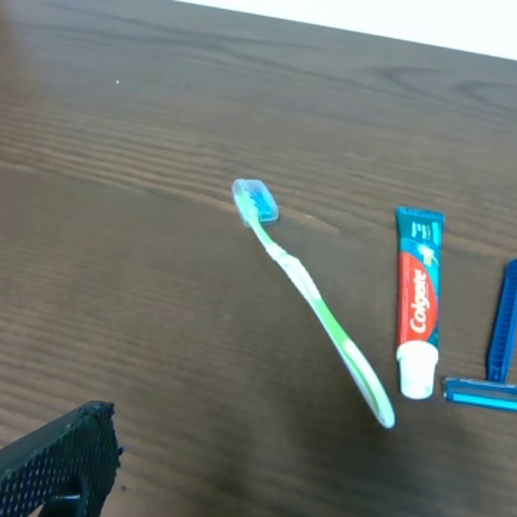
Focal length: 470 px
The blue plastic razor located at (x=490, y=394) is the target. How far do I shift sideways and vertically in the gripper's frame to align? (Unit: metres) right by 0.084 / down by 0.097
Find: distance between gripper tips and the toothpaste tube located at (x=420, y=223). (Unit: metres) 0.243
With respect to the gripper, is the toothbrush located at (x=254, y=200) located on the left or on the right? left
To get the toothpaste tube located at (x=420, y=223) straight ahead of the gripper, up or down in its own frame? down
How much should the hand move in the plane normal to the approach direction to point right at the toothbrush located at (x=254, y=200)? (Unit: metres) left by 0.051 / down by 0.032
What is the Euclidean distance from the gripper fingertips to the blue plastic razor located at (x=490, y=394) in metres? 0.173
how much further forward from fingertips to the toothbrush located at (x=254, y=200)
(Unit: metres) 0.232
